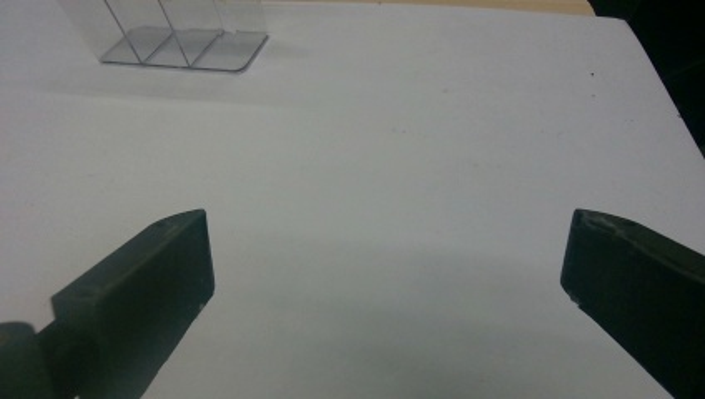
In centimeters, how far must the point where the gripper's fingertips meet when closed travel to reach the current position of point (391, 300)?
5.4

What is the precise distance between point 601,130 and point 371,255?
16.3 centimetres

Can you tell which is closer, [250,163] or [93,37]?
[250,163]

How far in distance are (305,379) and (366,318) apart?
0.109 ft

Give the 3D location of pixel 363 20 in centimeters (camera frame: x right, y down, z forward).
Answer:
(1.1, -15.3, 30.6)

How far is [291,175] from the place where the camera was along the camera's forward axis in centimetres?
20.0

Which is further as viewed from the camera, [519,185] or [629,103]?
[629,103]

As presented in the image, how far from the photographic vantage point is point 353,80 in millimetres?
254

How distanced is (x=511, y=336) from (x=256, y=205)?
0.13 metres

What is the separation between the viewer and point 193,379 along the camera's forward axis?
0.447 ft

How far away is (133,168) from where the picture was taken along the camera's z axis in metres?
0.21

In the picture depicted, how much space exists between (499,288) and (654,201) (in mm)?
100

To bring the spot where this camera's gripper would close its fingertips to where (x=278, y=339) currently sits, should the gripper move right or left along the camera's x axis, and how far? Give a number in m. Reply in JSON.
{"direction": "left", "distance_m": 0.038}

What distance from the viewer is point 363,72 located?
0.26m

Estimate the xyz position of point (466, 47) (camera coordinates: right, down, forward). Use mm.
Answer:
(88, -117, 275)

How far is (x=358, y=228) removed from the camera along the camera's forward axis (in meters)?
0.18

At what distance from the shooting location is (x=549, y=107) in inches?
9.01

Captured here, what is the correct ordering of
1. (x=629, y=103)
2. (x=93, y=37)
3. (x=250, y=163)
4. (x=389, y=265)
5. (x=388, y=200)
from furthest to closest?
(x=93, y=37), (x=629, y=103), (x=250, y=163), (x=388, y=200), (x=389, y=265)

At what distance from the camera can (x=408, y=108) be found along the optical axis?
9.13 inches

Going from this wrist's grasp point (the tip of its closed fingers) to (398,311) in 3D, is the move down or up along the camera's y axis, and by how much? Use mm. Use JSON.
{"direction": "down", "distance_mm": 38}

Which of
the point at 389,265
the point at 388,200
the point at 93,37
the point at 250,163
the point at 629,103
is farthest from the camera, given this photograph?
the point at 93,37

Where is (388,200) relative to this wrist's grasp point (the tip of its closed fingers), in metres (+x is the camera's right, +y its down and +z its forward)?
(0.010, -0.008, 0.074)

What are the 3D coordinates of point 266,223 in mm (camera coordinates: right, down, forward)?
(-42, 12, 180)

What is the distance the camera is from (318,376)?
136 mm

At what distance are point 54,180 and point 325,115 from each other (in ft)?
0.53

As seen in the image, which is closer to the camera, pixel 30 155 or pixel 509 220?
pixel 509 220

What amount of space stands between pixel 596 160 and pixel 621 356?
0.11 meters
